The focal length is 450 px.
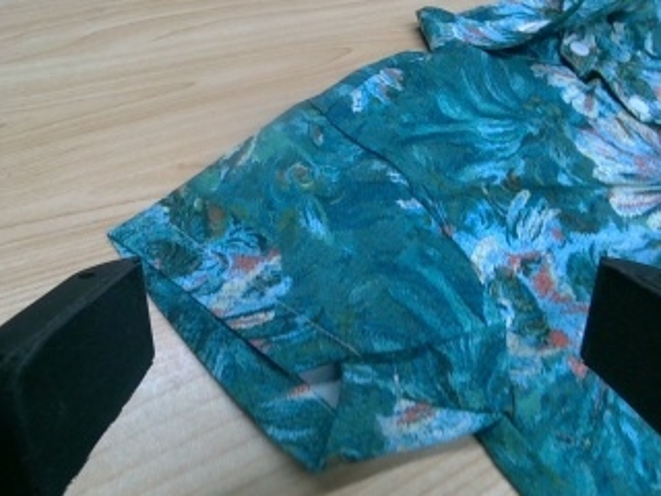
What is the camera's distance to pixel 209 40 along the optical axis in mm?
266

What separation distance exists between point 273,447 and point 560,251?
0.473 feet

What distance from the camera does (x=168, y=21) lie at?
27.2 centimetres

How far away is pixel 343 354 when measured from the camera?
15.3 centimetres

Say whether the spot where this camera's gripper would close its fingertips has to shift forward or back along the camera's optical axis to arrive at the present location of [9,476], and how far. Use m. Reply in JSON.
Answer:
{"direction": "back", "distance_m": 0.058}

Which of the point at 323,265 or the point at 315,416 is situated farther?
the point at 323,265

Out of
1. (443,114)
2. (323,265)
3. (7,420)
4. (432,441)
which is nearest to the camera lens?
(7,420)

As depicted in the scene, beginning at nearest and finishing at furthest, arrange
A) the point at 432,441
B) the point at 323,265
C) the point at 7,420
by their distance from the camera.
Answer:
the point at 7,420
the point at 432,441
the point at 323,265

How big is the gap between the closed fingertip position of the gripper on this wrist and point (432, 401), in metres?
0.061

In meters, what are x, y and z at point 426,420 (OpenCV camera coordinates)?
(0.031, 0.056, 0.145)

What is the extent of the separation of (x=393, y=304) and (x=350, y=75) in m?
0.138

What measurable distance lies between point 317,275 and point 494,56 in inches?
7.30

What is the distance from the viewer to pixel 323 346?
0.155 m

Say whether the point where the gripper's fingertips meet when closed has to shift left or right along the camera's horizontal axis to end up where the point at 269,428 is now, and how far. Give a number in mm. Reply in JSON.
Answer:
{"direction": "left", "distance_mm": 27}

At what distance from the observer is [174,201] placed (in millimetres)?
190

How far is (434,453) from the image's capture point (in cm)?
14.8

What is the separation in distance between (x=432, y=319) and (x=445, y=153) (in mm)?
91

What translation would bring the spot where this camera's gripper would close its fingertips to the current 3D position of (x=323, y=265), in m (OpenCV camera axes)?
(-0.011, -0.001, 0.067)

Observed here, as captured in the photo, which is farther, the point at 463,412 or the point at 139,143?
the point at 139,143

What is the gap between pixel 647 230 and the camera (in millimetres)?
205

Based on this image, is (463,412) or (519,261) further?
(519,261)

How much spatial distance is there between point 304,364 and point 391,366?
0.029 meters

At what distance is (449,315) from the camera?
16.5cm

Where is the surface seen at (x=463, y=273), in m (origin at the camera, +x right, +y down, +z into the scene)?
(0.053, 0.010, 0.180)

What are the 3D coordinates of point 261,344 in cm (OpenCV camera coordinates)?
(-2.4, 3.4, 15.7)

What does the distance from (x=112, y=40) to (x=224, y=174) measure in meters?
0.129

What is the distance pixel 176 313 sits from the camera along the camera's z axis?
0.537 ft
